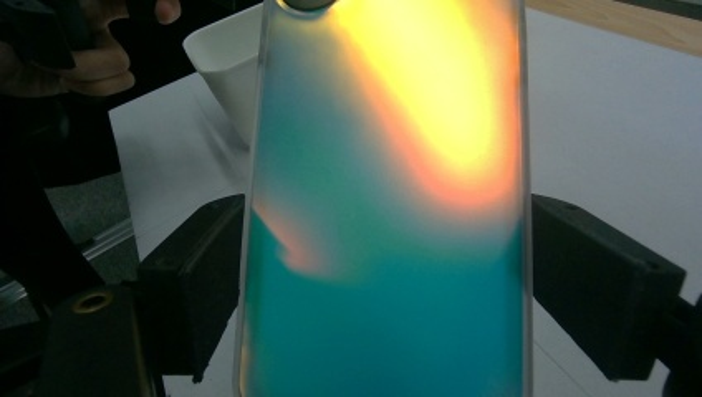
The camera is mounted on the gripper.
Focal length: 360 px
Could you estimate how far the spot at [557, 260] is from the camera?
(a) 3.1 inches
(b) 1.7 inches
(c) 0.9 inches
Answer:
(a) 3.1 inches
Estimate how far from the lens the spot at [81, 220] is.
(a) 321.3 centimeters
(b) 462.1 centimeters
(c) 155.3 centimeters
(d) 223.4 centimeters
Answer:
(c) 155.3 centimeters
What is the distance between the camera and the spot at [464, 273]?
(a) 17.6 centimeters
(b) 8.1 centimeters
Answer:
(b) 8.1 centimeters
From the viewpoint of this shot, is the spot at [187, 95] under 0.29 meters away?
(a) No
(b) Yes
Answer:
(a) No
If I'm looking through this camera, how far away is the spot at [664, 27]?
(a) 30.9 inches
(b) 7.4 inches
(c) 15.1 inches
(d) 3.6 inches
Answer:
(c) 15.1 inches
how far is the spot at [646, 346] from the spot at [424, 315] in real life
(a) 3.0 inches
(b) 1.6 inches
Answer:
(b) 1.6 inches
